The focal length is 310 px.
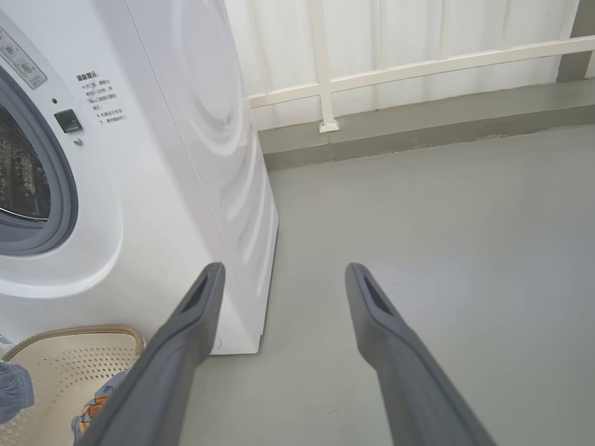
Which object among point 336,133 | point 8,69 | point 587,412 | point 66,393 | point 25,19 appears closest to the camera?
point 25,19

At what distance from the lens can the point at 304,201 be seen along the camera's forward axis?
3.030ft

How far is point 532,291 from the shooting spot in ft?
1.80

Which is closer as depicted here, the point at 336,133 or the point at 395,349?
the point at 395,349

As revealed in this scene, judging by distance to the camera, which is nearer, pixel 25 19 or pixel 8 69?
pixel 25 19

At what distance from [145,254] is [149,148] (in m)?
0.15

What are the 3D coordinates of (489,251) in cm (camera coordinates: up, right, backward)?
(-5.8, 38.3, -63.8)

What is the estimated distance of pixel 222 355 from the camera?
553 millimetres

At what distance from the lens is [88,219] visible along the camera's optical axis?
1.223 feet

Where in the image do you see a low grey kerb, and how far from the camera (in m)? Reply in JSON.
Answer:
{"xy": [467, 117], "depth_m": 1.004}

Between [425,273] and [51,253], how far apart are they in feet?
2.11

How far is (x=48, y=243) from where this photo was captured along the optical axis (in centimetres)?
40.0

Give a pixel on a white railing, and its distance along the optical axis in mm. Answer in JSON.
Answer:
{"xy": [437, 65], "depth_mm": 1006}

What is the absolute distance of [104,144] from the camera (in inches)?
11.58

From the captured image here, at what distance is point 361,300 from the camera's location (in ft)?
0.31

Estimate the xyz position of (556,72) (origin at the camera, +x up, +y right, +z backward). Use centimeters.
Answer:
(52.4, 90.2, -109.8)

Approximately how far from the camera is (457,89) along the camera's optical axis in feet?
3.81

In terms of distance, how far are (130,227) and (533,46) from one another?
1.18 m

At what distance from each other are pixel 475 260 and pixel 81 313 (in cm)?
71.9
